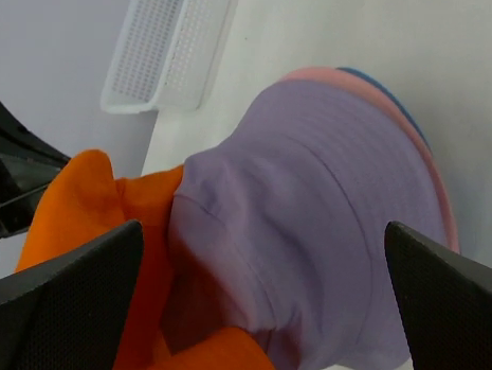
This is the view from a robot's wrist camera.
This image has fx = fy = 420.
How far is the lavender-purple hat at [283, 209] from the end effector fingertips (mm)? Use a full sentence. The gap between the jaw tips and the lavender-purple hat is about 98 millimeters.
